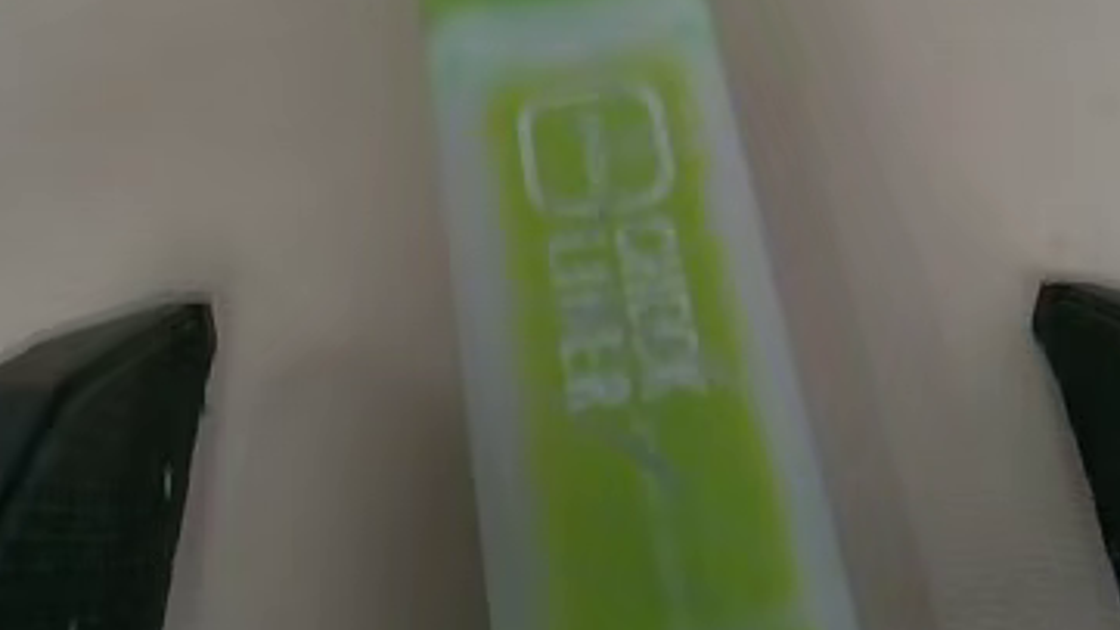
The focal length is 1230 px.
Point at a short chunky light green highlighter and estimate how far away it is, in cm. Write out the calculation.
Position in the image: (628, 324)
Edges: (463, 373), (787, 338)
Span in the image = √((787 − 463)² + (373 − 338)²) = 326 px
Physical span ≈ 2.2 cm
Depth = focal length × physical span / span in the image = 1230 × 2.2 / 326 = 8.3 cm
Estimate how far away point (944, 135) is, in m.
0.109
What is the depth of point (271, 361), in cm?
10.3
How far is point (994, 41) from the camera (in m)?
0.112
